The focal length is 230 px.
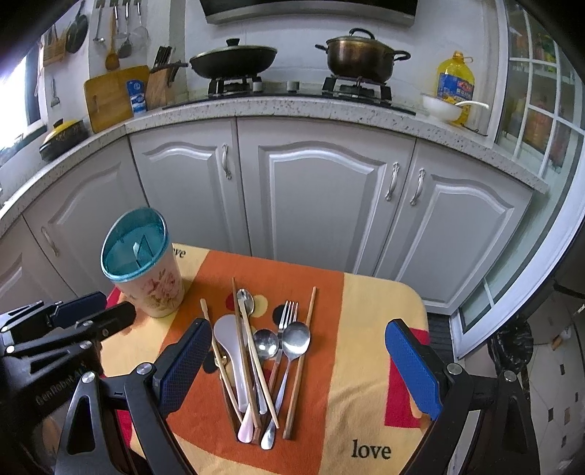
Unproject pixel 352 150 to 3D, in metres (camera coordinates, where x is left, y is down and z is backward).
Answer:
(-0.138, -0.261, -0.482)

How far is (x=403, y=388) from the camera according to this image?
0.822 feet

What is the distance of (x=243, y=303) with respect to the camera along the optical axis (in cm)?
33.5

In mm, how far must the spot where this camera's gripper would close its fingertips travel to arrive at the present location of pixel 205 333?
53

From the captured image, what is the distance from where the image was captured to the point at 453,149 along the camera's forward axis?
395mm

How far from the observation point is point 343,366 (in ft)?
0.92

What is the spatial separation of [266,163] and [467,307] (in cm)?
100.3

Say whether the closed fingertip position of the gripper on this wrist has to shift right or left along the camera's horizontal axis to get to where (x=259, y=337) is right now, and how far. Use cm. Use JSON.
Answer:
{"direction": "left", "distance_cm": 5.0}

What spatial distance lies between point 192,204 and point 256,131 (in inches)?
14.35

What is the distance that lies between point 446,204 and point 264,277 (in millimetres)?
516

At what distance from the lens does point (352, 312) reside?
13.49 inches

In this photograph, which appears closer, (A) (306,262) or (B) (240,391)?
(B) (240,391)

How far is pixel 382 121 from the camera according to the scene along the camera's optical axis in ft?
1.29

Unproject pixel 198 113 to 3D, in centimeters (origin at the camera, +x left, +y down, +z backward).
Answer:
(25.0, -37.9, -45.8)

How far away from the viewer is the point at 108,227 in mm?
588

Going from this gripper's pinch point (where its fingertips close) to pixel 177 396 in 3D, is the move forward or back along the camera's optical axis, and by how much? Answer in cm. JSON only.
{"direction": "back", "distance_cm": 5.9}

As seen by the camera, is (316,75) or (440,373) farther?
(316,75)

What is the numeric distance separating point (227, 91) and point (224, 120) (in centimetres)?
27.8

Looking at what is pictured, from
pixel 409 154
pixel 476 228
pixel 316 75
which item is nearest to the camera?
pixel 409 154

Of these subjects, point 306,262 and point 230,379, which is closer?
point 230,379

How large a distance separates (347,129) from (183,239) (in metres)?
0.76

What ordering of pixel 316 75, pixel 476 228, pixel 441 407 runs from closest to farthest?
pixel 441 407 < pixel 476 228 < pixel 316 75

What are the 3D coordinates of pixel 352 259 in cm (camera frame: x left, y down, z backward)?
(-19.3, 0.1, -73.5)

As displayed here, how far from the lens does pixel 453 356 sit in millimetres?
759

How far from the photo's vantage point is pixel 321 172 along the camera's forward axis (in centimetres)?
54.6

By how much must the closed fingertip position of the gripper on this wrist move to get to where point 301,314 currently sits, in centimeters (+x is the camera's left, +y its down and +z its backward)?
(-0.9, 4.8, -21.0)

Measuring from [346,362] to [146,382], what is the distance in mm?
275
